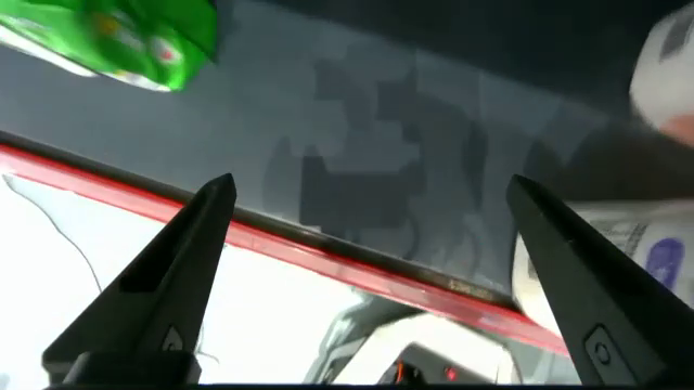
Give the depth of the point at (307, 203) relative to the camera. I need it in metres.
0.217 metres
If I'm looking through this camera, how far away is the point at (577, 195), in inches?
8.8 inches
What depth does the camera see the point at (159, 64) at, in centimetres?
19.9 centimetres
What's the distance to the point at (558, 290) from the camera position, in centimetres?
9.9 centimetres
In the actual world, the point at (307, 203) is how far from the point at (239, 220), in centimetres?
4.3 centimetres
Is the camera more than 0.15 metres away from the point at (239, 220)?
yes
